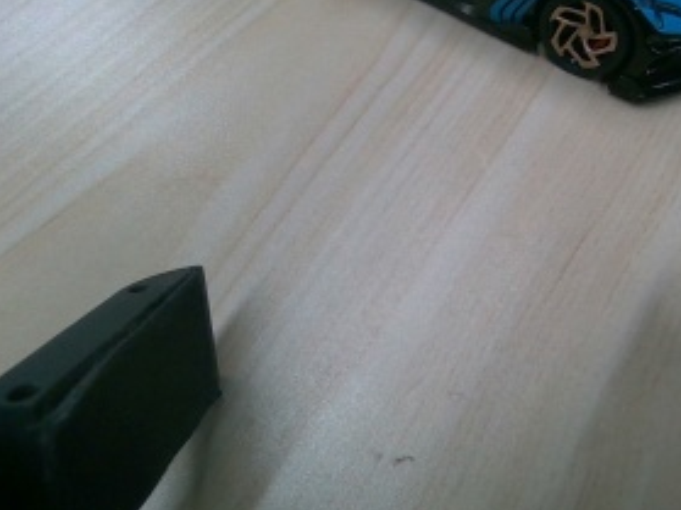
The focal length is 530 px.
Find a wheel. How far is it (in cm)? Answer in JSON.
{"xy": [584, 28], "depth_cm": 12.2}
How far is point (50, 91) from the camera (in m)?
0.129
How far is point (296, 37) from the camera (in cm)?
13.7
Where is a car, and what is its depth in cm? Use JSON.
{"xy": [638, 23], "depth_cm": 11.4}
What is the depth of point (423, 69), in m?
0.133
